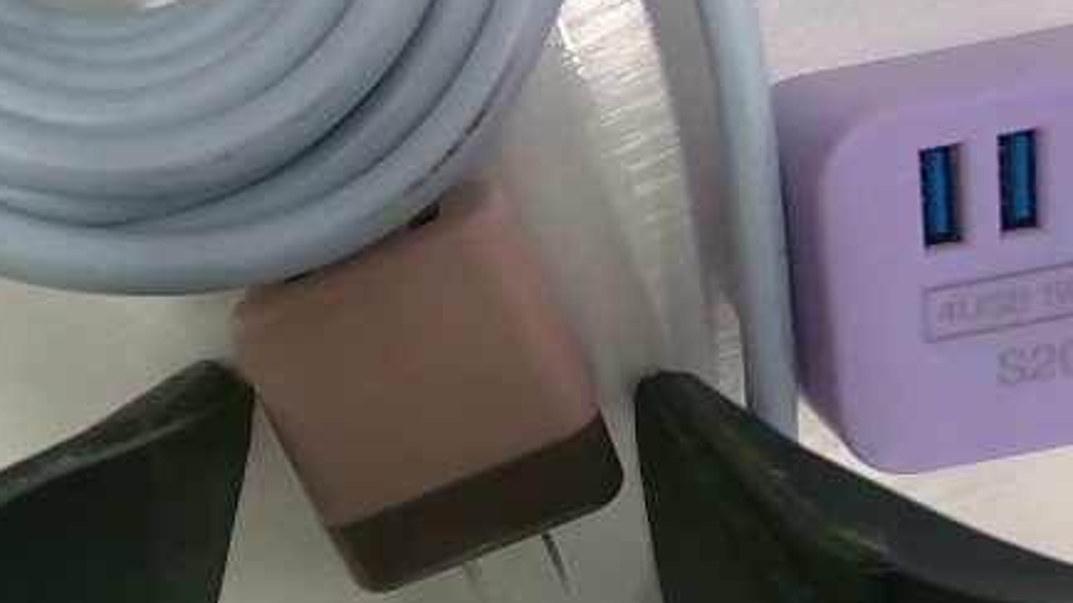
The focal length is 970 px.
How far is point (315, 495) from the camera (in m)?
0.122
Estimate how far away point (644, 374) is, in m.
0.144
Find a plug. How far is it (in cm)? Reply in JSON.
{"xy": [426, 404], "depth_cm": 11.8}
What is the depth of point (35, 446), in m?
0.147
